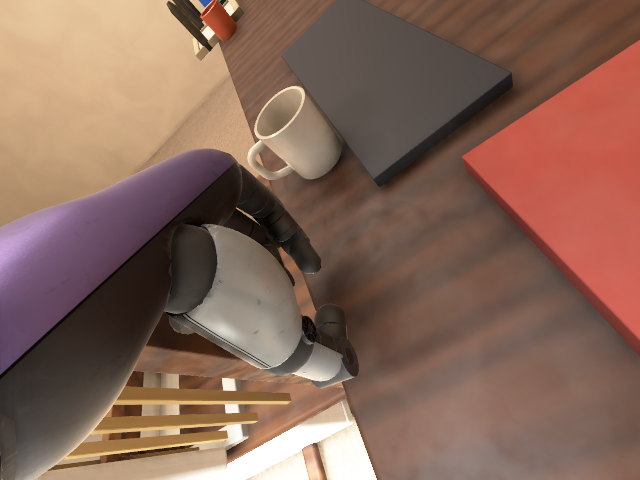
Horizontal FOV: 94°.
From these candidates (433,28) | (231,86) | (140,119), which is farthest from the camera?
(140,119)

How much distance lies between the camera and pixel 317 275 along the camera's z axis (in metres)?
0.33

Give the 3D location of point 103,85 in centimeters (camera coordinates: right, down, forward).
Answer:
(-203.9, -145.5, 279.0)

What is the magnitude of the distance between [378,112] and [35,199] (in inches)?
174.24

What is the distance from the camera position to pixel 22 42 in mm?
2417

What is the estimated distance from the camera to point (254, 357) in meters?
0.15

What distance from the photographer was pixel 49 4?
91.21 inches

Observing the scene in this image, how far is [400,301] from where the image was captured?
26.6 cm

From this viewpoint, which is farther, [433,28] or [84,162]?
[84,162]

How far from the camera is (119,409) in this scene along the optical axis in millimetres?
504

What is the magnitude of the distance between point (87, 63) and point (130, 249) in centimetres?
360.5

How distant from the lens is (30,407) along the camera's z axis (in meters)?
0.07

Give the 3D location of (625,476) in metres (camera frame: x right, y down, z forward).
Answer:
(0.163, 0.126, 0.158)

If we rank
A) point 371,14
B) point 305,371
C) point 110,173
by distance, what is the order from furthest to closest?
point 110,173, point 371,14, point 305,371

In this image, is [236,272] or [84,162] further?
[84,162]

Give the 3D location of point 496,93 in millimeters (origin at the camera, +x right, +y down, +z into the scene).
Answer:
(173, -143, 290)

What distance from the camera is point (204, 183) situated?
0.15 metres

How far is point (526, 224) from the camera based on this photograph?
214 mm

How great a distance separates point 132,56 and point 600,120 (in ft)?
11.56

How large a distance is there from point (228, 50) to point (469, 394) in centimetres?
97.3

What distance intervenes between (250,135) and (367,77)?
6.701 feet

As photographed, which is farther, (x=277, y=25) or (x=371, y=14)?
(x=277, y=25)

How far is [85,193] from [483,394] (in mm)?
4377
